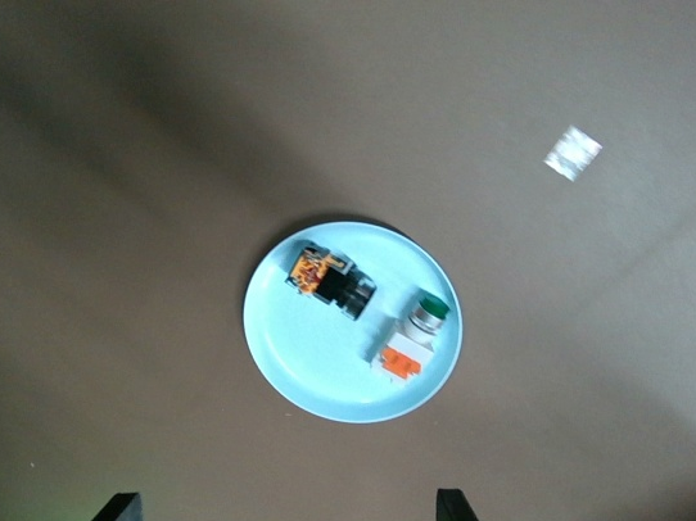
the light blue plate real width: 184 mm
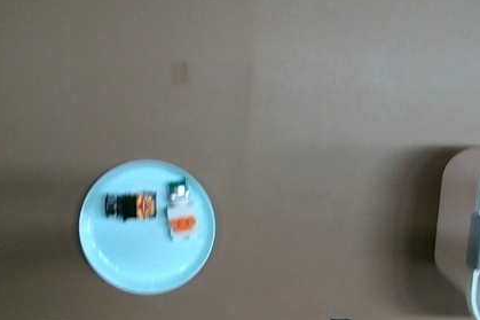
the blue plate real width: 184 mm
